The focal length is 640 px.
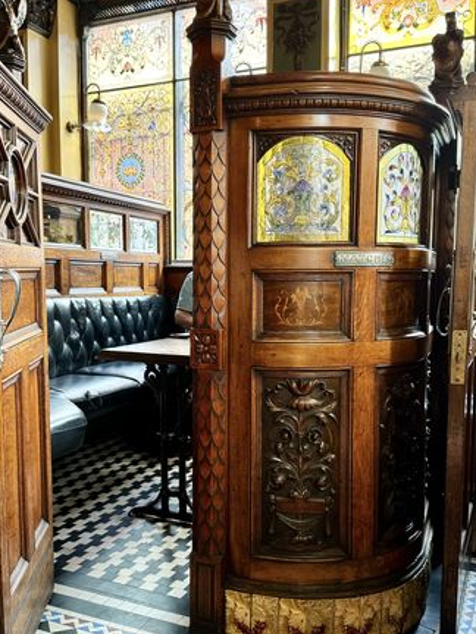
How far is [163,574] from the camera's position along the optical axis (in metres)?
2.61

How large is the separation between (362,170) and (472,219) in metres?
0.36

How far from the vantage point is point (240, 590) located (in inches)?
80.8

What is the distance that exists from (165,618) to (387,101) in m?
1.91

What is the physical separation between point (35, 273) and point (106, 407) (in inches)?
76.2

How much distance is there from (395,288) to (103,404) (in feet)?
7.98

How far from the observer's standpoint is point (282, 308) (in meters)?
2.00

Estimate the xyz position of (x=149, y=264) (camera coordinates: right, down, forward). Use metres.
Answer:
(-0.84, -0.49, 6.01)

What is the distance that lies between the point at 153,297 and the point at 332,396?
4068 mm

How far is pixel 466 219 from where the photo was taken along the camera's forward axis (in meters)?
1.99

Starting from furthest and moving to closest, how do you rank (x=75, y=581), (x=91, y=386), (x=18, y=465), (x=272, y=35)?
(x=272, y=35) > (x=91, y=386) > (x=75, y=581) > (x=18, y=465)

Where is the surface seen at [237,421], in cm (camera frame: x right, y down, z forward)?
(0, 34, 205)

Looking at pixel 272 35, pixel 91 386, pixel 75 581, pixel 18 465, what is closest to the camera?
pixel 18 465

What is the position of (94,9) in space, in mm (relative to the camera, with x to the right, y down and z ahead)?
(-1608, -3444, 7162)

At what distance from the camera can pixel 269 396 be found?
2.03 m

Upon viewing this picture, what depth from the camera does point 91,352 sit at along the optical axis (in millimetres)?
4801

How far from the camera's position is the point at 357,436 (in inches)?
80.8

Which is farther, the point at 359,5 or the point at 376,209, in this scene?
the point at 359,5

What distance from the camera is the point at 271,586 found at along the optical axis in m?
2.04

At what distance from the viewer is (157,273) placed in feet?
20.4

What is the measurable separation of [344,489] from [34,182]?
5.01ft

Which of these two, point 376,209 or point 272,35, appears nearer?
point 376,209

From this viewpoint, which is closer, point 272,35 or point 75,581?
point 75,581
